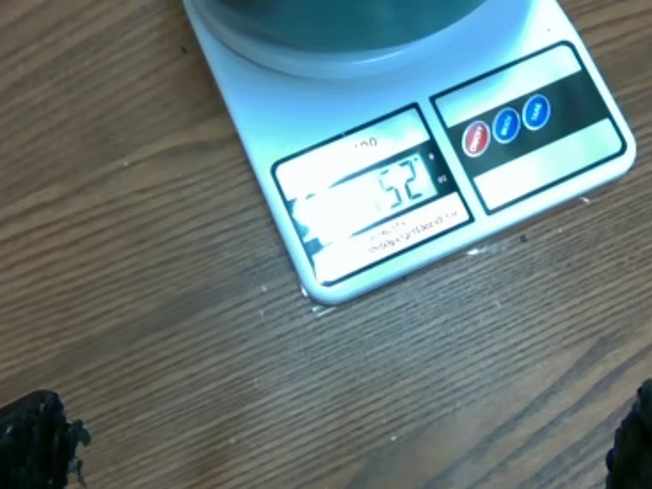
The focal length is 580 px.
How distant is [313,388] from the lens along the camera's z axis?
0.771 ft

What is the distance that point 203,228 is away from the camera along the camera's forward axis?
0.25 meters

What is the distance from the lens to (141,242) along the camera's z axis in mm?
255

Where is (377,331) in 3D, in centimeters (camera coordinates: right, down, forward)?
(2.2, 3.6, 23.8)

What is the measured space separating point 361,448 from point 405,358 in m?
0.04

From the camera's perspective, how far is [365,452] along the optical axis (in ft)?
0.75

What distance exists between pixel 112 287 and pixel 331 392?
103mm

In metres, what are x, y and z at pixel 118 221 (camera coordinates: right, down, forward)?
(-0.091, -0.010, 0.258)

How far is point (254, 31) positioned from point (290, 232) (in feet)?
0.26

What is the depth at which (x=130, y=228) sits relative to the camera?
0.26m

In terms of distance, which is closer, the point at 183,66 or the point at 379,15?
the point at 379,15

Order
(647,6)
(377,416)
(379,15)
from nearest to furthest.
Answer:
1. (379,15)
2. (377,416)
3. (647,6)

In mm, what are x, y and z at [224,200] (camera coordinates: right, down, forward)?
(-44, -20, 257)

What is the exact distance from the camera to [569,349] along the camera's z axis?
0.760ft

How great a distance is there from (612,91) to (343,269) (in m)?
0.15

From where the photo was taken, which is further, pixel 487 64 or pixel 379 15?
pixel 487 64

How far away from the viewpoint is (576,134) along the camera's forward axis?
236 millimetres

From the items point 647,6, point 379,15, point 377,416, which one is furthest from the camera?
point 647,6

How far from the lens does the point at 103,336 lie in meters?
0.25

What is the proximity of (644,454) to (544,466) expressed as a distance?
0.14 meters

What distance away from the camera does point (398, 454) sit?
227 mm

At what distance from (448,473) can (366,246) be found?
0.307ft
